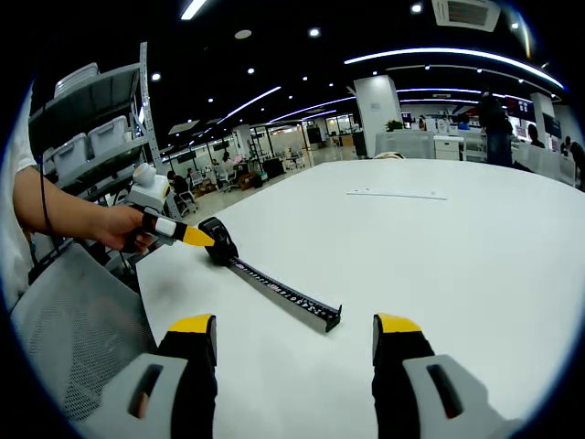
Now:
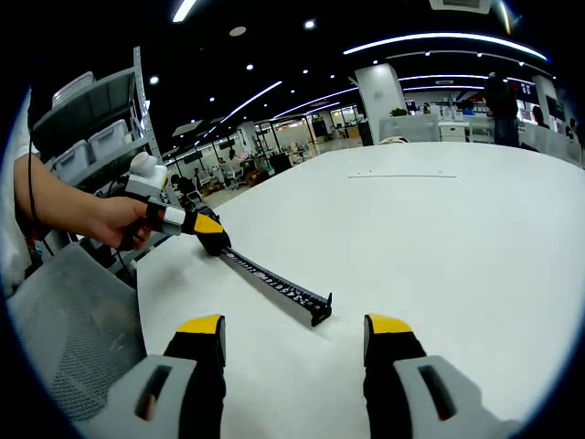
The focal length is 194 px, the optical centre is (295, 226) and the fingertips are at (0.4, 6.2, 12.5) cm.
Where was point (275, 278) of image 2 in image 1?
[288, 290]
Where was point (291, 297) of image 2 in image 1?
[305, 308]
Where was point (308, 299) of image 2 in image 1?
[321, 310]
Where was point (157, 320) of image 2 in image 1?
[165, 325]
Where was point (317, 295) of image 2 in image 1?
[328, 306]
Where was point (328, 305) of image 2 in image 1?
[338, 314]
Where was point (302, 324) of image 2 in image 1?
[315, 331]
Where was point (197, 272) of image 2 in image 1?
[202, 277]
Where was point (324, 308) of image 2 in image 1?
[335, 317]
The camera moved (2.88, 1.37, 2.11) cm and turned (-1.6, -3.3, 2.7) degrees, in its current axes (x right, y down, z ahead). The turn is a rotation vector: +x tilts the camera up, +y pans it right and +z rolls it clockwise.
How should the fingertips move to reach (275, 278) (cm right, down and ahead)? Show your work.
Match in image 1: (288, 290)
Lens distortion: small
With the camera's turn undone = (288, 290) rotated by (1.6, 3.3, -2.7) degrees = (302, 284)
Disparity in x = 302 - 275 = 27 px
Pixels from centre = 302 - 295 = 7 px
Depth = (focal length * move right - pixels from centre * move ahead) / disparity = (194 * 2.88 - 7 * 2.11) / 27 = (558.72 - 14.77) / 27 = 543.95 / 27 = 20.1 cm
Right of the camera ≈ -2.2 cm
Down from the camera ≈ 5.6 cm
Offset = (right, down, depth) - fingertips = (-2.2, 5.6, 20.1) - (0.4, 6.2, 12.5) = (-2.6, -0.6, 7.6) cm
If I closed now, would that point be between the fingertips? no
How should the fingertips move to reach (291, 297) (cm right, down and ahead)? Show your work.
Match in image 1: (305, 308)
Lens distortion: small
With the camera's turn undone = (305, 308) rotated by (1.6, 3.3, -2.7) degrees = (320, 301)
Disparity in x = 320 - 291 = 29 px
Pixels from centre = 320 - 295 = 25 px
Depth = (focal length * move right - pixels from centre * move ahead) / disparity = (194 * 2.88 - 25 * 2.11) / 29 = (558.72 - 52.75) / 29 = 505.97 / 29 = 17.4 cm
Right of the camera ≈ -0.4 cm
Down from the camera ≈ 6.7 cm
Offset = (right, down, depth) - fingertips = (-0.4, 6.7, 17.4) - (0.4, 6.2, 12.5) = (-0.8, 0.5, 4.9) cm
If I closed now, would that point be between the fingertips? no
